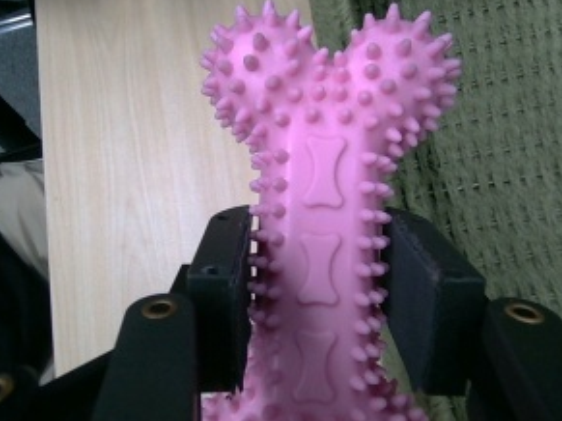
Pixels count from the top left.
Tell me how far into the scene point (114, 327) sits, measured from the camera.
29.5 cm

Tell me how far into the scene the bone toy seen at (327, 170) sits, measured from the camera.
7.7 cm

Tell me how far into the scene point (329, 325) sits, measured from the camera.
7.4 cm

